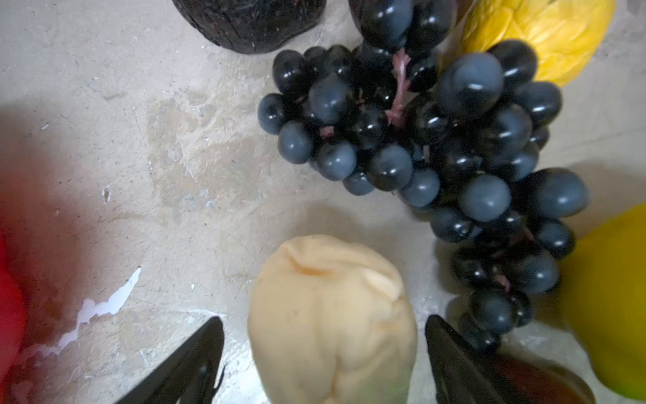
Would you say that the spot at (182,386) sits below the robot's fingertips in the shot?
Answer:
yes
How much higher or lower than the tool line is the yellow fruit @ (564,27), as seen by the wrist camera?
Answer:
up by 0.104 metres
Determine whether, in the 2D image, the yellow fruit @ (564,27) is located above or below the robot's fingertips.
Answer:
above
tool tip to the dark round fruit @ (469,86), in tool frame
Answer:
right by 0.044 metres / up by 0.086 metres / forward by 0.012 metres
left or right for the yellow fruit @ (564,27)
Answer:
right
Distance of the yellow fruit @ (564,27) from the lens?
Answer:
0.087 metres
